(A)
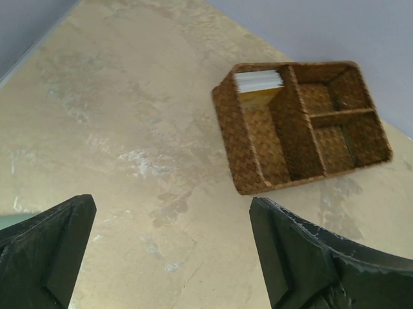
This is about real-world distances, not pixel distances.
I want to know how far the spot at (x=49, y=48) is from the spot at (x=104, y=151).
Somewhere around 7.1 inches.

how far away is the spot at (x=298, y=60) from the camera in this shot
Looks like 22.8 inches.

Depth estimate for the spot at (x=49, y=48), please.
Looks like 15.7 inches.

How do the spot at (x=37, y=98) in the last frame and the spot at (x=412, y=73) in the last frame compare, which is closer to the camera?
The spot at (x=37, y=98) in the last frame is closer.

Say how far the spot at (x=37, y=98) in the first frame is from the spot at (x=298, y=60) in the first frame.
19.1 inches

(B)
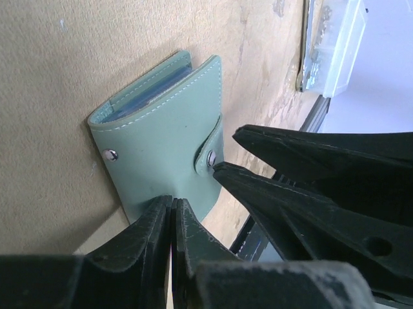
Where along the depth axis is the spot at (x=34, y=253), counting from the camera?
Close to 4.2 inches.

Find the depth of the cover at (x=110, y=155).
About 4.5 inches from the camera.

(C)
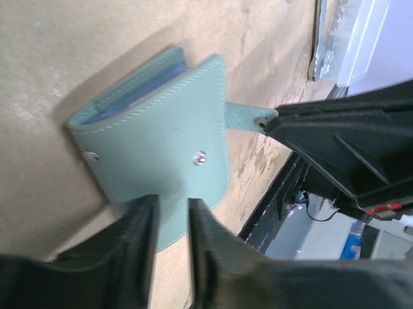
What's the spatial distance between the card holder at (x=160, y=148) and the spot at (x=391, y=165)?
~5.6 inches

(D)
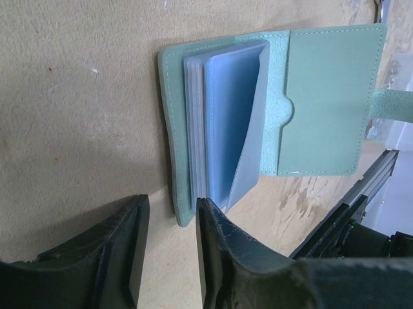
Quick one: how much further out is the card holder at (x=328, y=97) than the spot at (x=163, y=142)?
It's 1.7 inches farther away.

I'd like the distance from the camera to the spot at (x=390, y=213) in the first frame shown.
It's roughly 21.4 inches from the lens.

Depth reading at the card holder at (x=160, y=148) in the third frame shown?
The depth is 5.1 inches.

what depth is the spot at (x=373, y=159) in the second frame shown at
Somewhere near 5.6 inches.

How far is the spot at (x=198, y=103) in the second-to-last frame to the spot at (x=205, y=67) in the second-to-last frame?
Roughly 0.7 inches in a straight line.

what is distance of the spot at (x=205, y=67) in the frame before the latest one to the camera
It's 5.2 inches away.

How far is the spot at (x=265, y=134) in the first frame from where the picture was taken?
Roughly 19.4 inches from the viewpoint.

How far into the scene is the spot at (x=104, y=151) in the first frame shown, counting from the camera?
It's about 15.2 inches away.

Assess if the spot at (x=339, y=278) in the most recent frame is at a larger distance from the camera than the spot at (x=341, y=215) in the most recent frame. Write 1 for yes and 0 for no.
0

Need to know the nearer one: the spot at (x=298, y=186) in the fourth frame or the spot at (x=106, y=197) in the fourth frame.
The spot at (x=106, y=197) in the fourth frame, it seems.

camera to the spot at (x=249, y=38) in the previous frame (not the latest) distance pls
Somewhere near 8.5 inches.

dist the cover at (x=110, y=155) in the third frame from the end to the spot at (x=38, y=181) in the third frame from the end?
Somewhere around 1.1 inches.

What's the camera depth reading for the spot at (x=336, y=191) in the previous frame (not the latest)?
Estimated at 18.9 inches.

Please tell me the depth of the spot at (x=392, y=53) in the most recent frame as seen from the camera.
I'd say 16.3 inches.

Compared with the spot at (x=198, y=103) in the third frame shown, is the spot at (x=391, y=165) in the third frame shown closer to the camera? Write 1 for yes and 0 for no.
0

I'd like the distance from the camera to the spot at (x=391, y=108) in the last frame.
Estimated at 7.8 inches.

